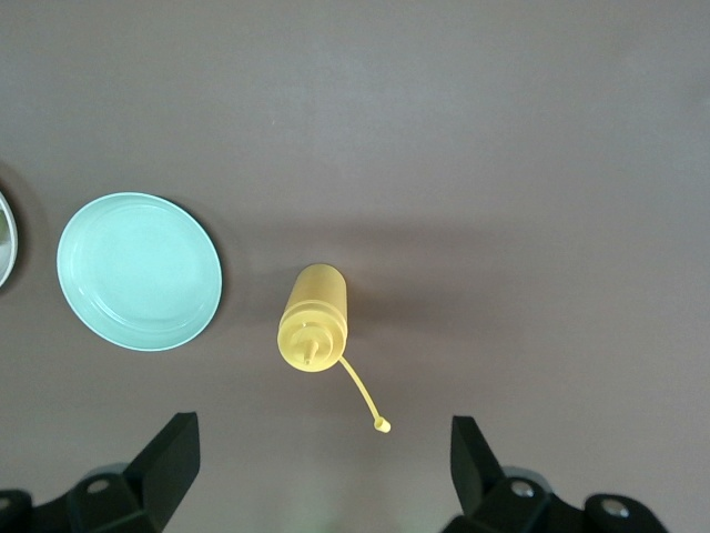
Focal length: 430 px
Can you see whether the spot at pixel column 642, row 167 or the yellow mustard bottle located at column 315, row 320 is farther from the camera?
the spot at pixel column 642, row 167
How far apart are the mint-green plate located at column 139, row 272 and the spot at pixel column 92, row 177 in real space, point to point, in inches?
5.0 in
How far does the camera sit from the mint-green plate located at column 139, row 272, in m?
0.534 m
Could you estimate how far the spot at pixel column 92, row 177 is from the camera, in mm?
512 mm
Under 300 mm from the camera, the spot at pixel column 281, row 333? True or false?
false
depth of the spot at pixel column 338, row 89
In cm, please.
48.7 cm
